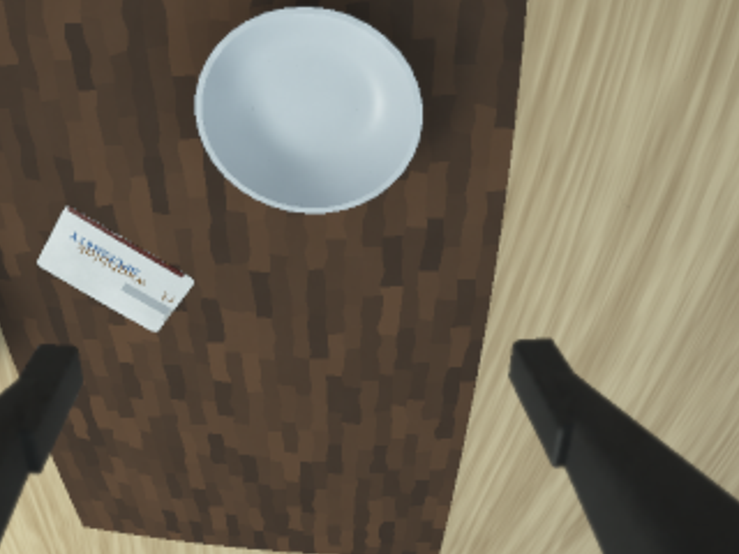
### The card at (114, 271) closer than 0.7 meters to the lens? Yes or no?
yes

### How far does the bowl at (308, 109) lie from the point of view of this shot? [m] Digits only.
0.335

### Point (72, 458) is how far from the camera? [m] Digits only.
0.526

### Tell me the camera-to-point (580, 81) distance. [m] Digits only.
0.328

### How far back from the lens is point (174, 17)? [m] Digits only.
0.310

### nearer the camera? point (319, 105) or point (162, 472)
point (319, 105)

